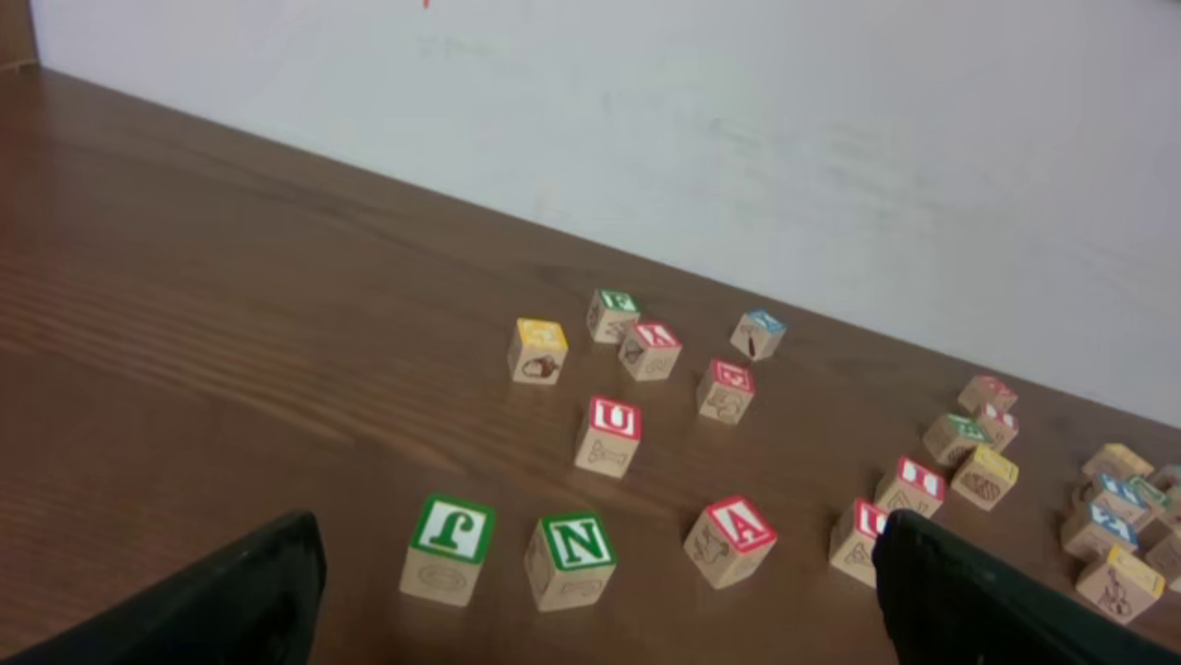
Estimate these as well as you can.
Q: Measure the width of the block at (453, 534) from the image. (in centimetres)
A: 3.0
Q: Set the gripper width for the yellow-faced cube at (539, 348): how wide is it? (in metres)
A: 0.036
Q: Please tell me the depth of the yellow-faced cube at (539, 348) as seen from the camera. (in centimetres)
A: 38.4
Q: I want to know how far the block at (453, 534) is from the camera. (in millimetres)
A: 249
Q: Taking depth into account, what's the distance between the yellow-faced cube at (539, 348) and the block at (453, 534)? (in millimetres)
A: 156
